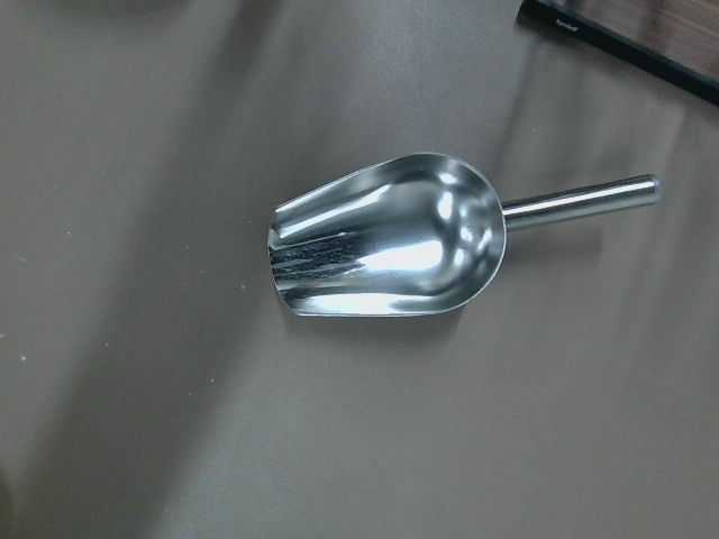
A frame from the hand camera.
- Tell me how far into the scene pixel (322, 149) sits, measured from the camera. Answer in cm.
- Around 34.6 cm.
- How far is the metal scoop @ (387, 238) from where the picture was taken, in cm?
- Close to 32.4 cm.
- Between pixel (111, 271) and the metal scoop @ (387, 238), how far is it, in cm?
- I'd say 17.7 cm.
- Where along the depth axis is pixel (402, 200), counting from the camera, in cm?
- Roughly 32.0 cm from the viewpoint.
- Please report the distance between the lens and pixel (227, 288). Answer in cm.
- Maybe 33.7 cm.
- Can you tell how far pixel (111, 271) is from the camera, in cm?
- 33.2 cm from the camera.
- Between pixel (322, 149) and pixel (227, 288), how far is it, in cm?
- Roughly 11.1 cm in a straight line.
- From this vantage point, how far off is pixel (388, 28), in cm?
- Around 35.3 cm.
